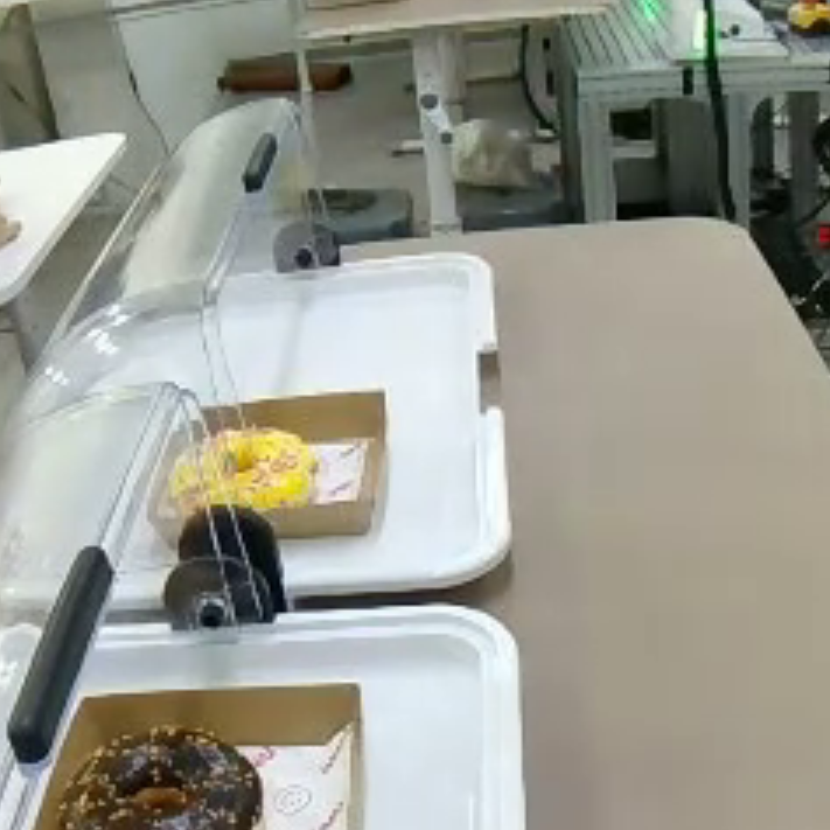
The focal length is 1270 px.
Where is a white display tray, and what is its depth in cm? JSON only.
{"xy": [404, 330], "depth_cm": 94.9}
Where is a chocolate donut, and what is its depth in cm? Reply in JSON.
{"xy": [162, 810], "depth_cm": 55.7}
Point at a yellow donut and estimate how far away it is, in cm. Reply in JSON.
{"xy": [250, 464], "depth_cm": 78.2}
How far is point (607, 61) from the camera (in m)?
2.54
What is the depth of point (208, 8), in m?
3.44
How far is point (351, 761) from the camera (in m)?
0.58
